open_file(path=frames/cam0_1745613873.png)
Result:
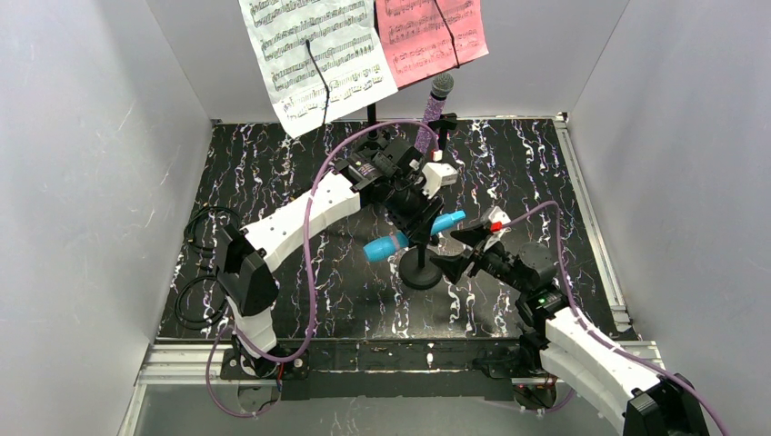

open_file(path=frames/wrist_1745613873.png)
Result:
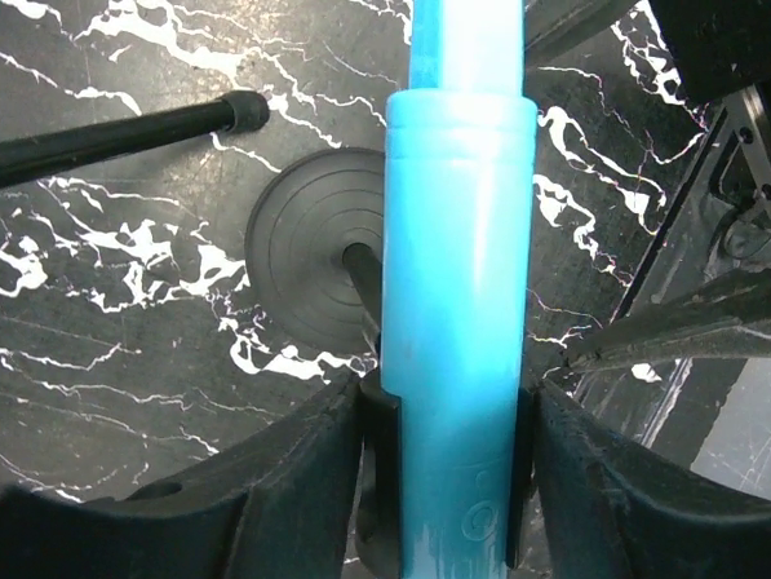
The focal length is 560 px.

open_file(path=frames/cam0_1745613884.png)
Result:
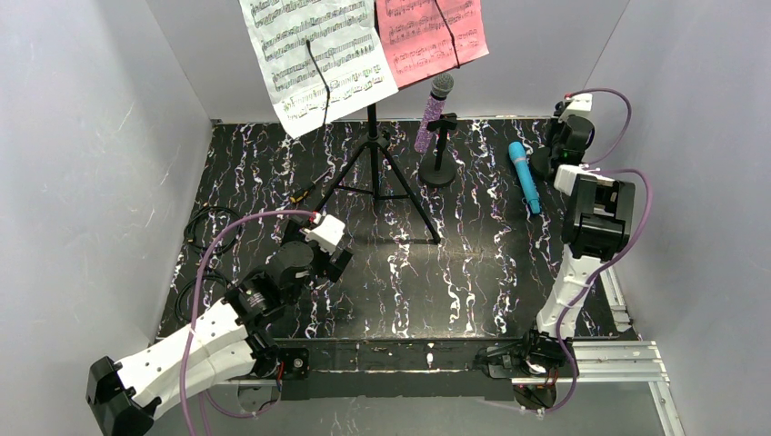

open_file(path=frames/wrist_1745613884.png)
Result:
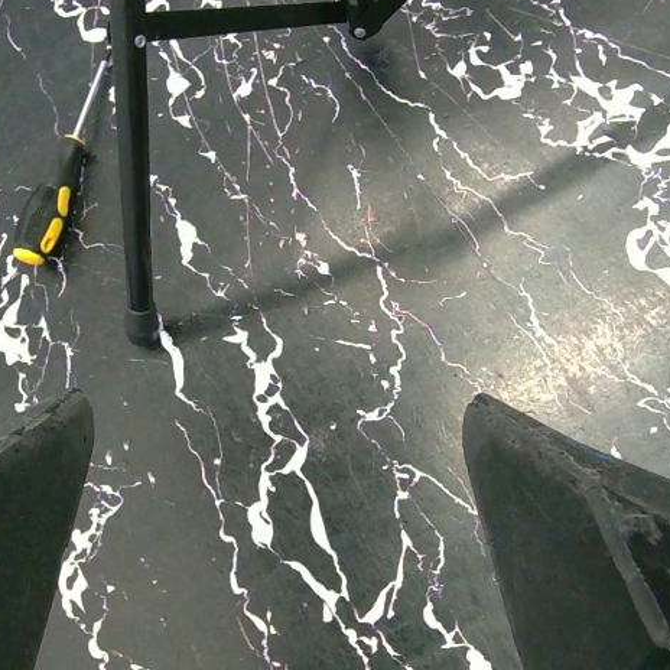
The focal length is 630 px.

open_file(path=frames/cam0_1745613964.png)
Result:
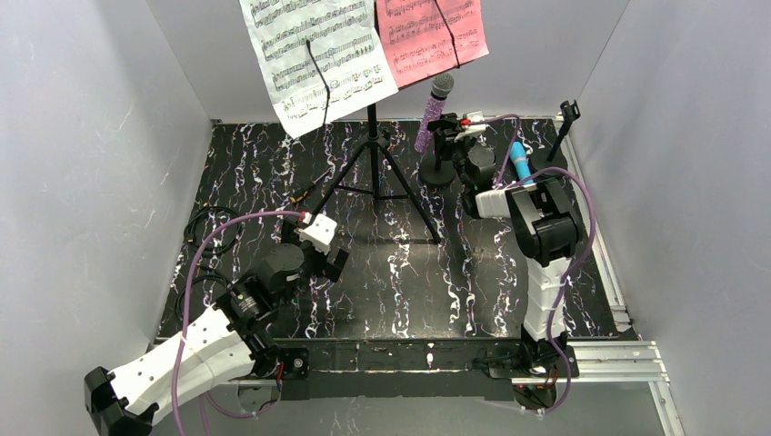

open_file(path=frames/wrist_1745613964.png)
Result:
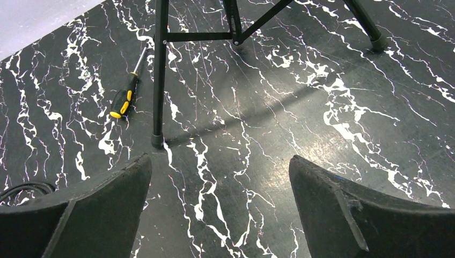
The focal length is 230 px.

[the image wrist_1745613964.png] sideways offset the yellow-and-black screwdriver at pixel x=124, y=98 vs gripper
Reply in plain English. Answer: For the yellow-and-black screwdriver at pixel x=124, y=98: 16.0 centimeters to the left.
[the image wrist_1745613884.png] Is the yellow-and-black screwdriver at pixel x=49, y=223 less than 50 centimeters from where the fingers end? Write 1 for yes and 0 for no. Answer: 1
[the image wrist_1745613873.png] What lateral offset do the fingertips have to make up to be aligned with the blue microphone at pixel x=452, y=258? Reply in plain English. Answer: Something like 0.2 centimeters to the right.
